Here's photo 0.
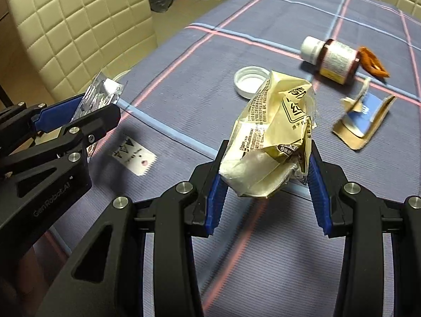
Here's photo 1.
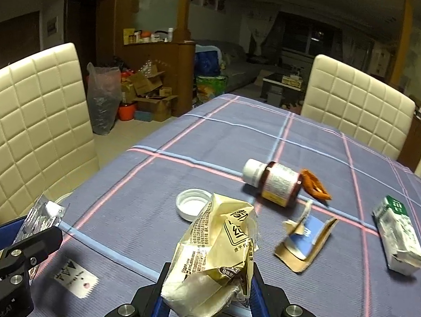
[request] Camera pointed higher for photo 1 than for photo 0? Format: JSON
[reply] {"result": "yes"}
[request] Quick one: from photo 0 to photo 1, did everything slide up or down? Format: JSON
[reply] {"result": "down"}
